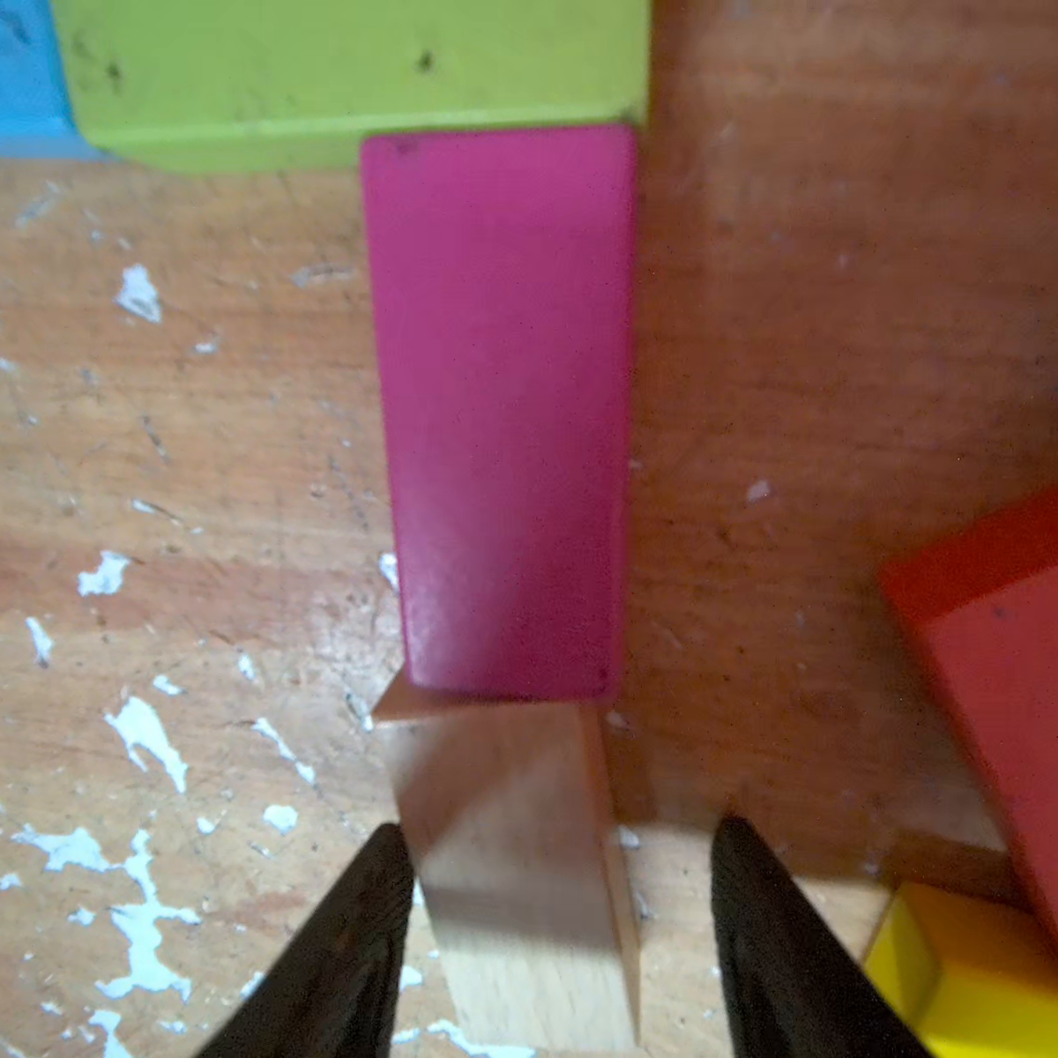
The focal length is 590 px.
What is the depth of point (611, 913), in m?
0.085
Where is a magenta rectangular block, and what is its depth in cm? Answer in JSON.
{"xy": [497, 214], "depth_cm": 6.1}
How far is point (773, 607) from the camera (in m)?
0.085
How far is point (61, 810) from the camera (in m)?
0.118
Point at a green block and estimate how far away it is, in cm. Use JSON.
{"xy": [227, 85], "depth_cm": 6.1}
